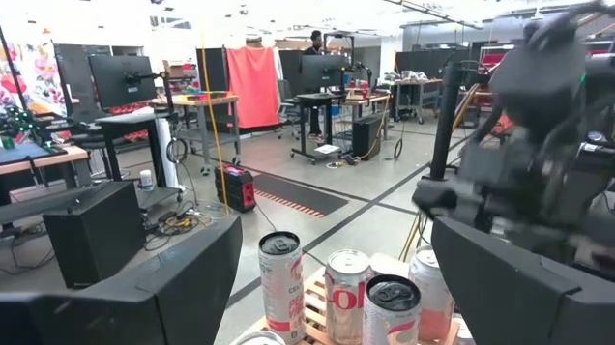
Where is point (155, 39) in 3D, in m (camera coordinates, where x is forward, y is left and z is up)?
(5.431, 2.647, 2.320)

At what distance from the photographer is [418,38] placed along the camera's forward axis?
19.330 ft

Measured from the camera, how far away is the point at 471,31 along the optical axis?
577.9 cm

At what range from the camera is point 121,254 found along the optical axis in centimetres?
227.8

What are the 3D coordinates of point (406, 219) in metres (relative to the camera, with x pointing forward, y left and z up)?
(2.906, -0.923, -0.441)

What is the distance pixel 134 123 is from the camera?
2.84 m

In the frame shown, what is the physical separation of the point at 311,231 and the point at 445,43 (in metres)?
5.03

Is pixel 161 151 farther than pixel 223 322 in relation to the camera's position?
Yes

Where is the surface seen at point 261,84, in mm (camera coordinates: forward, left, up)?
(5764, 843, 1615)

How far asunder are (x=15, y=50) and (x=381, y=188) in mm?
4263

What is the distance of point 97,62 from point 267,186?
6.703 ft

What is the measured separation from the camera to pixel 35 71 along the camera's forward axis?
3472mm

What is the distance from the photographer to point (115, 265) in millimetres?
2211

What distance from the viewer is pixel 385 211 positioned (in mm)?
3089

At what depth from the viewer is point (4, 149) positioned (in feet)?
7.27

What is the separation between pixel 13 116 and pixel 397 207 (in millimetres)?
3323

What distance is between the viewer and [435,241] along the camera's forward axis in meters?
0.10

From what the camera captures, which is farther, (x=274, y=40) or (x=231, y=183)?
(x=274, y=40)

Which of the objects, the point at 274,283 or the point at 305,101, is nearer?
the point at 274,283

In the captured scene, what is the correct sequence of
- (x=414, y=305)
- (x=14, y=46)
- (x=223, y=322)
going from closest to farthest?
(x=414, y=305), (x=223, y=322), (x=14, y=46)

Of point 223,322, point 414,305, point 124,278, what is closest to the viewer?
point 124,278

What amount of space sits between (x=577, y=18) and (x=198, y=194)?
364.7cm

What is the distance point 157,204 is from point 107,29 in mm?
3602
